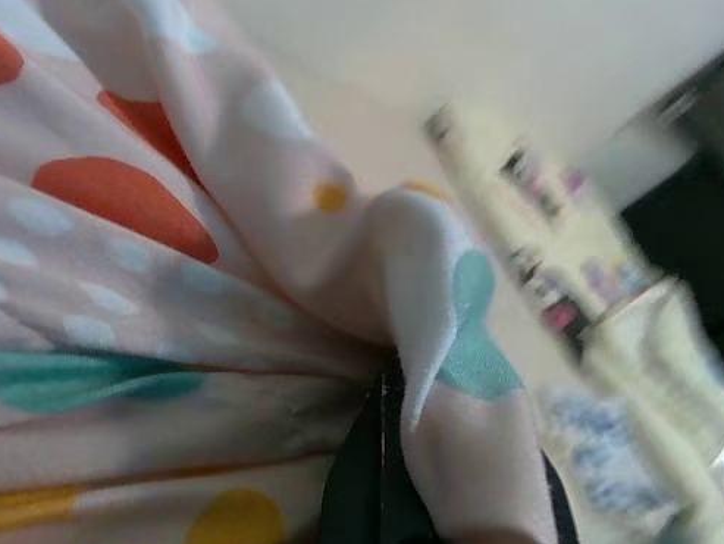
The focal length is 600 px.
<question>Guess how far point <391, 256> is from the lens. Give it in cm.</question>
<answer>Looks like 9.3 cm.</answer>
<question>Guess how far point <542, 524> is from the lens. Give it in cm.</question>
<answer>Looks like 6.3 cm.</answer>
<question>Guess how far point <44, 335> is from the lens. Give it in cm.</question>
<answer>Looks like 7.9 cm.</answer>
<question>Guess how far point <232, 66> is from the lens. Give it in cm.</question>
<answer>Looks like 11.7 cm.</answer>
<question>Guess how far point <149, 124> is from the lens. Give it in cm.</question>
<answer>Looks like 11.0 cm.</answer>
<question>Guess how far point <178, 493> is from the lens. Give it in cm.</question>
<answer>Looks like 7.7 cm.</answer>
